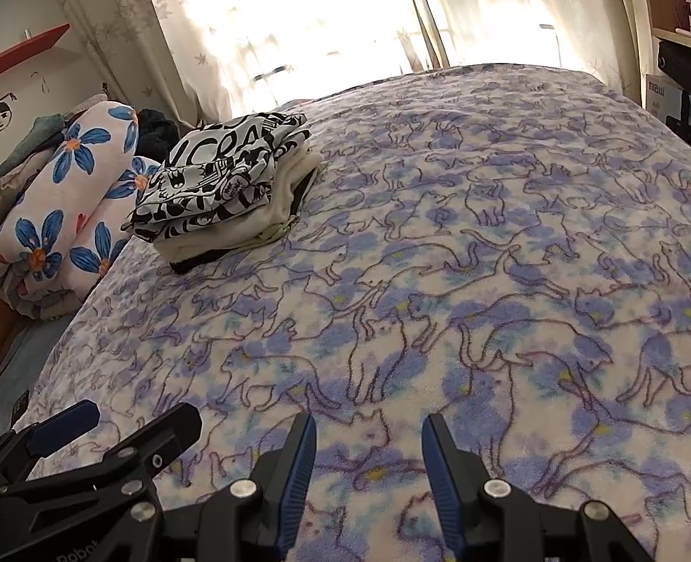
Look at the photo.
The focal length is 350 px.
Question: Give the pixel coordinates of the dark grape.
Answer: Not in view.

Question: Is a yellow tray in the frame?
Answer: No.

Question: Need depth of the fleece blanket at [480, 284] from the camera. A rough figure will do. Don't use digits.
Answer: Three hundred twenty-eight millimetres.

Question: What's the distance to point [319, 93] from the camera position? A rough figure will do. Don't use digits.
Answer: One thousand three hundred fifty-eight millimetres.

